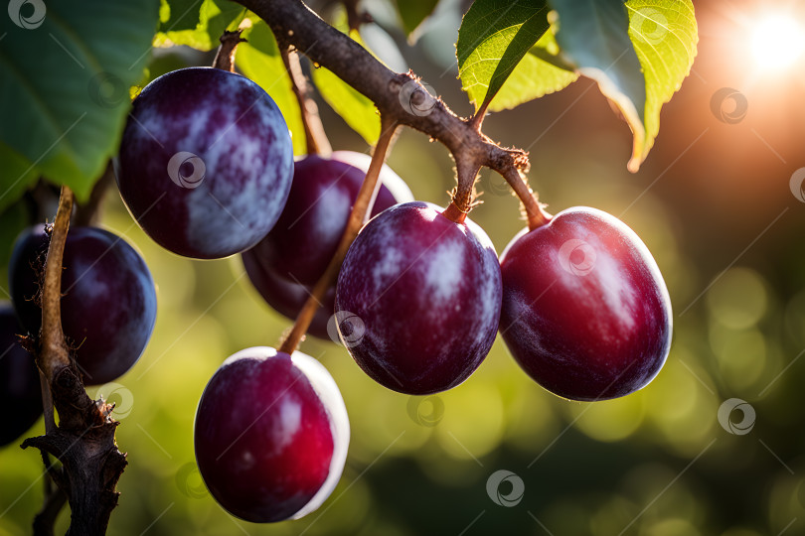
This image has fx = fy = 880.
How broad is the dark purple plum at (x=206, y=163)?
=> 4.1cm.
What's your best estimate of how long the fruit stalk at (x=345, y=239) is?
=> 6.7cm.
Please identify which of the fruit stalk at (x=345, y=239) and the dark purple plum at (x=206, y=163) is nearest the camera.
=> The dark purple plum.
